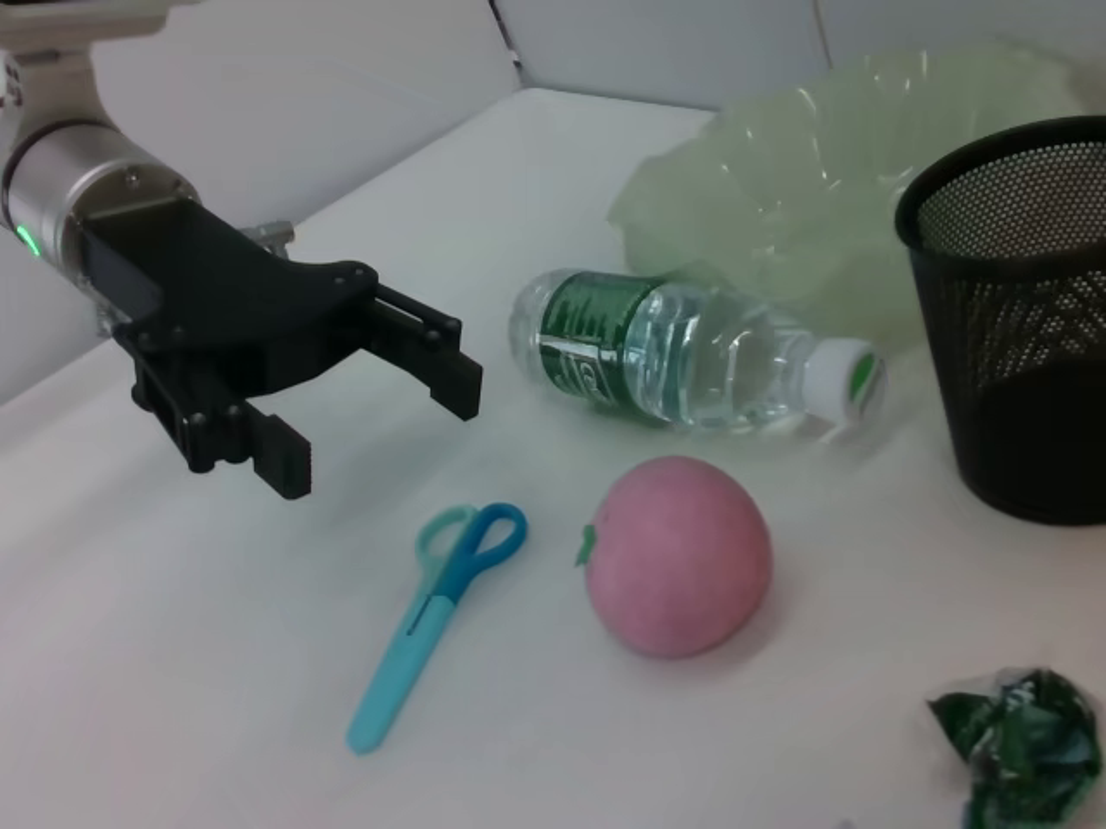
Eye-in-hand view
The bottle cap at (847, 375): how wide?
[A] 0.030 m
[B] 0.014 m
A
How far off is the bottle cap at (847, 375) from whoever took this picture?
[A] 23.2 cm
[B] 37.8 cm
B
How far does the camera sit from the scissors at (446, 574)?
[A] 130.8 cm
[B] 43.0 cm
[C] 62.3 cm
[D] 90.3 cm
B
